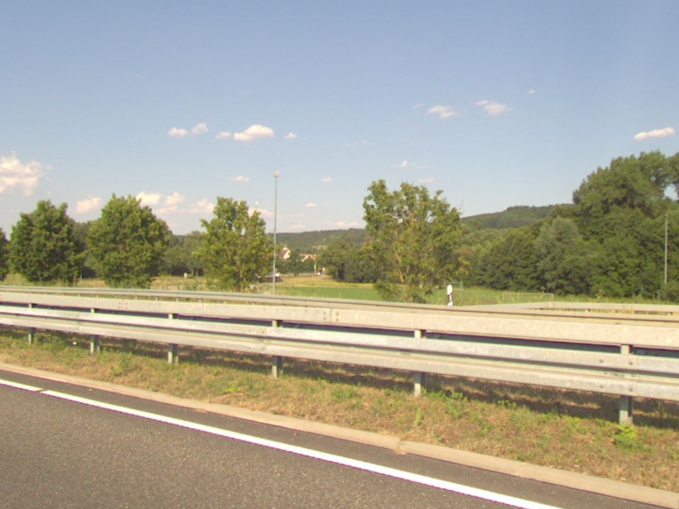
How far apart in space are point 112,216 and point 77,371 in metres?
52.0

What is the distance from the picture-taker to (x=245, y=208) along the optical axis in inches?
2009

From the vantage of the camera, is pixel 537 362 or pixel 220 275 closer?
pixel 537 362

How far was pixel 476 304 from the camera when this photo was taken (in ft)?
84.2

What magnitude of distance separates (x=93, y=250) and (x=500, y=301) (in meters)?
43.6

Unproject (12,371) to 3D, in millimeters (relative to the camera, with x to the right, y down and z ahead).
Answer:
(-4849, 1682, 10468)

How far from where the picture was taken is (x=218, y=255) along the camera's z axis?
47923 mm

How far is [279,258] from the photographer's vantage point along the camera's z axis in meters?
50.7

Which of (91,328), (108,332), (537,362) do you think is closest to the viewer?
(537,362)

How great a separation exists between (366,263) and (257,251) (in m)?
10.9

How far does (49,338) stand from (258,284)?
132 ft

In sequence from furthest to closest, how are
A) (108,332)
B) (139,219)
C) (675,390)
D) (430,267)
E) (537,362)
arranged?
(139,219)
(430,267)
(108,332)
(537,362)
(675,390)

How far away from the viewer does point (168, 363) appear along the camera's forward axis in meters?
10.7

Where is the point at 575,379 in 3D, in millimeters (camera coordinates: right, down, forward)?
(1876, 956, 5611)

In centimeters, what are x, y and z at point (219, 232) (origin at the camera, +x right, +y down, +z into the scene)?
(-840, -151, 4925)

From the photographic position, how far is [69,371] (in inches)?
422

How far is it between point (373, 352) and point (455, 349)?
78cm

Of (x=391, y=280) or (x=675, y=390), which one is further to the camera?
(x=391, y=280)

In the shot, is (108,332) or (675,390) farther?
(108,332)

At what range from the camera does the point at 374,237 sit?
40.3 meters

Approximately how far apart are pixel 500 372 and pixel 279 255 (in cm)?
4510

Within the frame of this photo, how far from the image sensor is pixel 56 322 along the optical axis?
40.1 feet

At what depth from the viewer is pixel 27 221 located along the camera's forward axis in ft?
228
